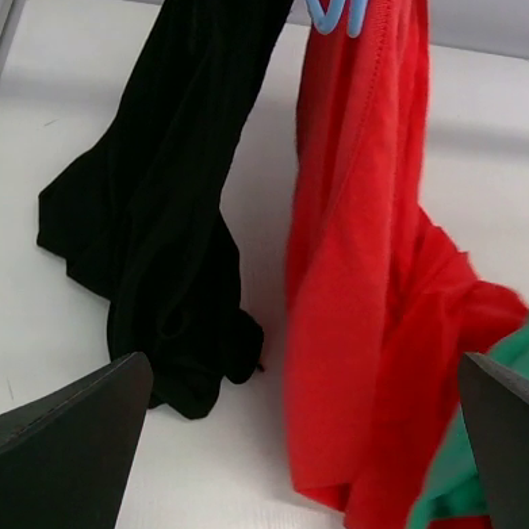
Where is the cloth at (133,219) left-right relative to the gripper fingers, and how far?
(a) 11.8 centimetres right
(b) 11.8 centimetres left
b
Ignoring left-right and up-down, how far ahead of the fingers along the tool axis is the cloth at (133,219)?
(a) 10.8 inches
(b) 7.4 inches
b
